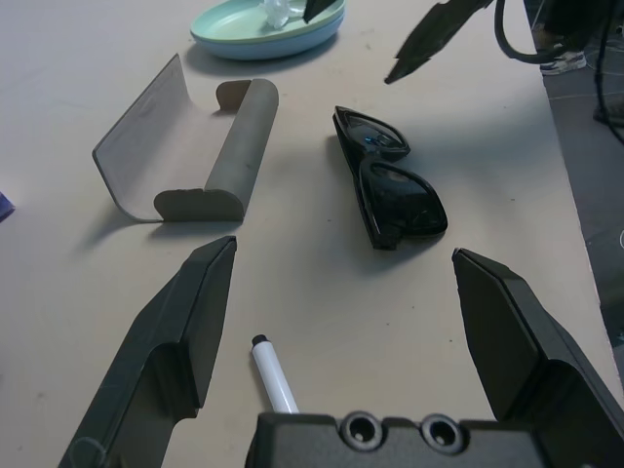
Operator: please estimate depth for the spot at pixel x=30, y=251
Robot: From the lens, the spot at pixel x=30, y=251 is about 24.7 cm away.
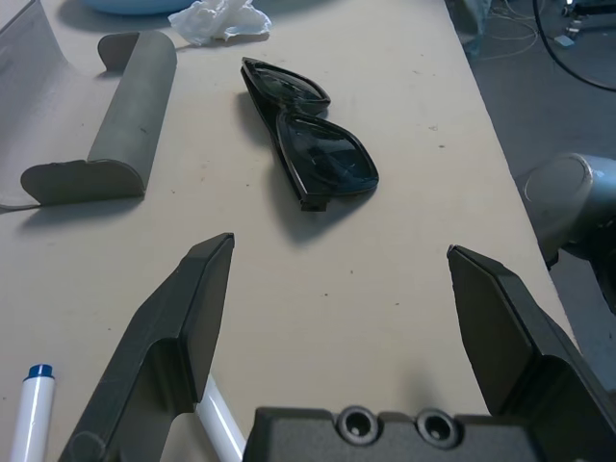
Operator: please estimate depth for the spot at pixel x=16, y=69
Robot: From the lens, the spot at pixel x=16, y=69 is about 22.6 cm away.
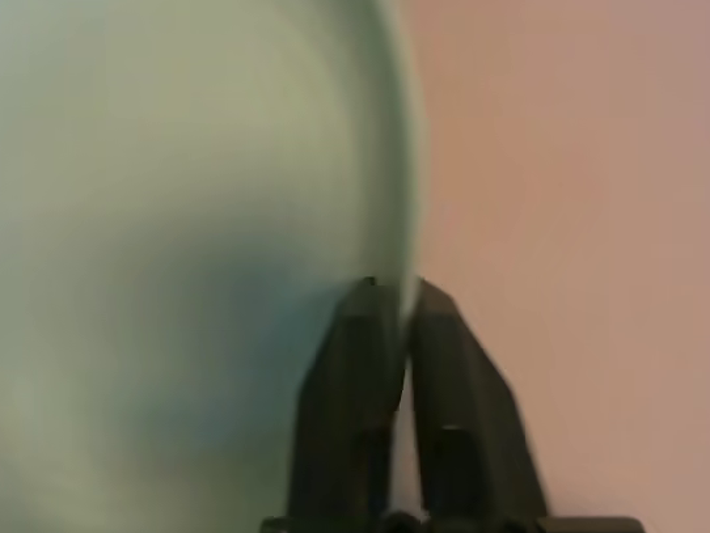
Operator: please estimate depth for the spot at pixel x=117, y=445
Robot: From the lens, the spot at pixel x=117, y=445 is about 13.7 cm away.
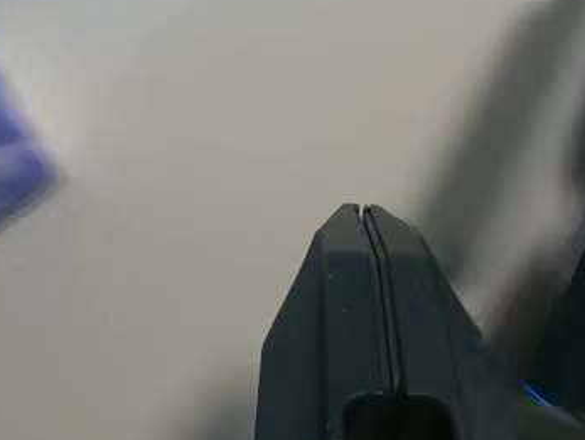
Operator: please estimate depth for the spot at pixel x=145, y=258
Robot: From the lens, the spot at pixel x=145, y=258 is about 17.3 cm away.
